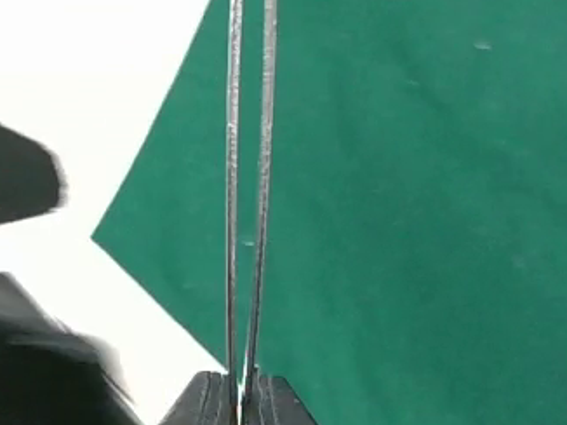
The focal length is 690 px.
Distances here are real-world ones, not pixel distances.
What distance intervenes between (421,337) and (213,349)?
5.22 inches

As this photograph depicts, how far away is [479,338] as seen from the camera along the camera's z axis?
13.13 inches

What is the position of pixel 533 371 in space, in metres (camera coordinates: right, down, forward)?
(0.117, 0.075, 0.322)

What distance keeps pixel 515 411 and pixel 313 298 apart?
11.8cm

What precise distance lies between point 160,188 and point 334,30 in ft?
0.467

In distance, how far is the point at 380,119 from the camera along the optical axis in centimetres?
35.3

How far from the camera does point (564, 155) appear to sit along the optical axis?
12.28 inches

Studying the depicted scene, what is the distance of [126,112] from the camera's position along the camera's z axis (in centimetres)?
43.8

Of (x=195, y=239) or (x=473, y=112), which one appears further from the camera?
(x=195, y=239)

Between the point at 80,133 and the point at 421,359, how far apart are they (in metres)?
0.266

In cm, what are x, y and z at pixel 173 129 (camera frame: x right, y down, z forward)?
(-6.7, -4.9, 41.8)

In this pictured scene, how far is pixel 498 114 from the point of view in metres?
0.325

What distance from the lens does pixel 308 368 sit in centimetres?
38.1

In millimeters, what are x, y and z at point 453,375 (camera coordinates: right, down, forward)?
(85, 81, 341)

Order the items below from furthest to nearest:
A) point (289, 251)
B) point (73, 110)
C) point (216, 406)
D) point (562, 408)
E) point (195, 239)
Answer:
point (73, 110)
point (195, 239)
point (289, 251)
point (562, 408)
point (216, 406)

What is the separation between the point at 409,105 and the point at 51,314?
11.71 inches

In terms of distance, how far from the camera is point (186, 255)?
418mm

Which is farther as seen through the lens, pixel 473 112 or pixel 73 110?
pixel 73 110

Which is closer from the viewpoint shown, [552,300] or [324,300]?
[552,300]

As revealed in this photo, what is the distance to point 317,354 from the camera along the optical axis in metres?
0.378

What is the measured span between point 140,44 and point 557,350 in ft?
0.962

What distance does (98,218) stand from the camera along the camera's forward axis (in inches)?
17.90

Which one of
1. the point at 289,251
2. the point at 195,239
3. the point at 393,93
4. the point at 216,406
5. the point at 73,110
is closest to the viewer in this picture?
the point at 216,406
